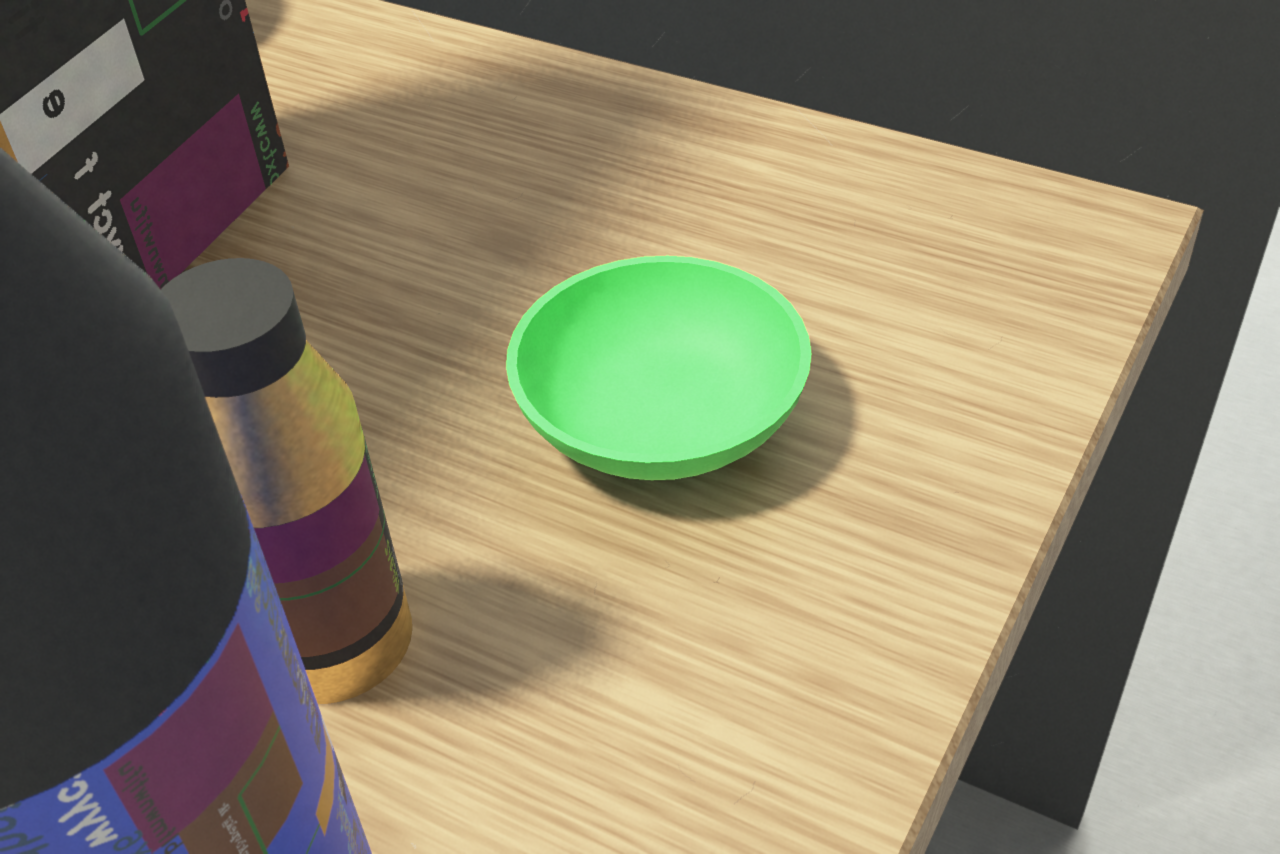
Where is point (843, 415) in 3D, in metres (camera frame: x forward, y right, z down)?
(0.436, 0.061, -0.003)

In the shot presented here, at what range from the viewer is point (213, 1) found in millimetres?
478

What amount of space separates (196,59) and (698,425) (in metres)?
0.21

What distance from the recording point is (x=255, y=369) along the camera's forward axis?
0.30 metres

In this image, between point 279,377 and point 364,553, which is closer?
point 279,377

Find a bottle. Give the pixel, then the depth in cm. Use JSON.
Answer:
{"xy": [298, 472], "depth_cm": 31.7}

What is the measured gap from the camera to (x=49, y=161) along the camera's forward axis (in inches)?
16.92

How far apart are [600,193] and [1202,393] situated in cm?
56.8

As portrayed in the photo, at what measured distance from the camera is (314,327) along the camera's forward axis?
477 mm

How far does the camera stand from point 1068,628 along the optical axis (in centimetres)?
115.3

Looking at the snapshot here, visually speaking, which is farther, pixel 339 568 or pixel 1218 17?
pixel 1218 17

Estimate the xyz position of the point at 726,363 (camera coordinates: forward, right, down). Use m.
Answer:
(0.447, 0.026, -0.019)

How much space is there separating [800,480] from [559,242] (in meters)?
0.14

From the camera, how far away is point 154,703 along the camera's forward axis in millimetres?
191

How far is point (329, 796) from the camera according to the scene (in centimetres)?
24.9

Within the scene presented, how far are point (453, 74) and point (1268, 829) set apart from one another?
109.8 centimetres

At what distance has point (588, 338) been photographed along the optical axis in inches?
17.76

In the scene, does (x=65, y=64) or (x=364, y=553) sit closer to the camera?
(x=364, y=553)
